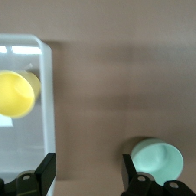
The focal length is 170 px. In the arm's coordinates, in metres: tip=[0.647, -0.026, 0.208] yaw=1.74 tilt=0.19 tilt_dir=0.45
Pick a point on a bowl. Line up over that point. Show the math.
Bowl: pixel (158, 159)
Where the gripper would land: (89, 106)
Offset right in the image: about 0.166 m
Offset up in the image: about -0.145 m
Image right, in the arm's axes = (cos(yaw), sin(yaw)) = (cos(1.74), sin(1.74)) = (-0.168, 0.986)
Image up, in the arm's axes = (-sin(yaw), cos(yaw)) = (-0.986, -0.168)
Move = offset right * image right + offset up * image up = 0.166 * (-0.168, 0.986) + (-0.145) * (-0.986, -0.168) = (0.115, 0.188) m
Target = tip + move = (0.647, -0.026) + (0.115, 0.188) = (0.762, 0.162) m
Length of the move = sqrt(0.115^2 + 0.188^2) = 0.220 m
Lined up before moving (within 0.02 m)? 0.220 >= 0.02, so no
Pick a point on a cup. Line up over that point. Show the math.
Cup: pixel (10, 93)
Where the gripper would land: (89, 106)
Offset right in the image: about -0.146 m
Offset up in the image: about 0.042 m
Image right, in the arm's axes = (cos(yaw), sin(yaw)) = (cos(1.74), sin(1.74)) = (-0.168, 0.986)
Image up, in the arm's axes = (-sin(yaw), cos(yaw)) = (-0.986, -0.168)
Move = offset right * image right + offset up * image up = -0.146 * (-0.168, 0.986) + 0.042 * (-0.986, -0.168) = (-0.017, -0.151) m
Target = tip + move = (0.647, -0.026) + (-0.017, -0.151) = (0.630, -0.177) m
Length of the move = sqrt((-0.017)^2 + (-0.151)^2) = 0.152 m
Lined up before moving (within 0.02 m)? 0.152 >= 0.02, so no
